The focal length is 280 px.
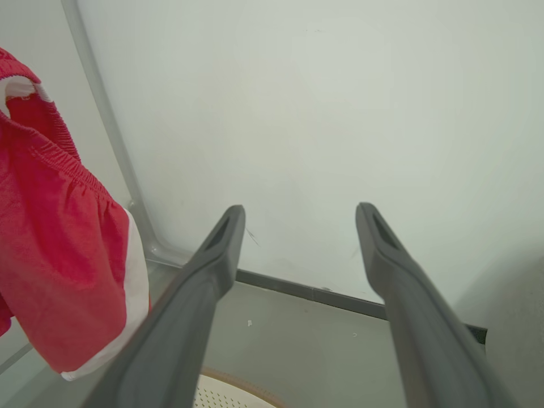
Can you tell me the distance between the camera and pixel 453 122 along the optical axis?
0.401 metres

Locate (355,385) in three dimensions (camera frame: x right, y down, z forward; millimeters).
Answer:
(166, 362, 550)

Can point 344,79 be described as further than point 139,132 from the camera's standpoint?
No

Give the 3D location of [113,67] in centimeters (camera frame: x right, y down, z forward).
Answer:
(-35.1, -30.4, 63.0)

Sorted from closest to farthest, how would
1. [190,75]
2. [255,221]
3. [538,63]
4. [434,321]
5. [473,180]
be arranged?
[434,321] → [538,63] → [473,180] → [190,75] → [255,221]

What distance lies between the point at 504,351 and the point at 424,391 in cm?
49.2

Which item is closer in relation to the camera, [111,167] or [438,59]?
[438,59]

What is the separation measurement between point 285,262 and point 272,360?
22.0 centimetres

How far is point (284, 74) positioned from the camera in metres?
0.479

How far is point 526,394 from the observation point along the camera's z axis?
31.1cm

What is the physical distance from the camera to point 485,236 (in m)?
0.462

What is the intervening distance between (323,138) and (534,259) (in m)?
0.415

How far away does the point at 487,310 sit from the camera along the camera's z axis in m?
0.534

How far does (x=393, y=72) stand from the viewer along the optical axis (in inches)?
15.95

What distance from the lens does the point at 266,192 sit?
623 mm

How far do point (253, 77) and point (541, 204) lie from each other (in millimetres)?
510

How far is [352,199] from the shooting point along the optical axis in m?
0.540

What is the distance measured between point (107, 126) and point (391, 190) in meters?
0.670

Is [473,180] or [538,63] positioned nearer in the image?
[538,63]

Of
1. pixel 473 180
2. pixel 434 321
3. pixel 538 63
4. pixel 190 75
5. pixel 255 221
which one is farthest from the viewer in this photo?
pixel 255 221

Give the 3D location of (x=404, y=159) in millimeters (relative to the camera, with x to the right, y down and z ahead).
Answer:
(222, -74, 460)

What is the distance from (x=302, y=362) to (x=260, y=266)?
0.255m

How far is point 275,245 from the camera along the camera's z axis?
69.4 centimetres
